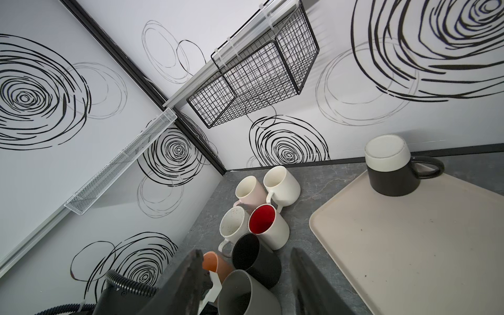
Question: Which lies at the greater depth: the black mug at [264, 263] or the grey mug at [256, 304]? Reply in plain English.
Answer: Of the black mug at [264, 263] and the grey mug at [256, 304], the one sitting further away is the black mug.

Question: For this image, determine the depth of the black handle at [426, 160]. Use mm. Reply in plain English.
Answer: The camera is separated from the black handle at [426, 160] by 331 millimeters.

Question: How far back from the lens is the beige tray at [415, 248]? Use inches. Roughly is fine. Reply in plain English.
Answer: In camera coordinates, the beige tray at [415, 248] has a depth of 12 inches.

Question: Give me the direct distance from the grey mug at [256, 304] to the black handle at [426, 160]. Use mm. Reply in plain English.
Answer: distance from the grey mug at [256, 304] to the black handle at [426, 160] is roughly 403 millimeters

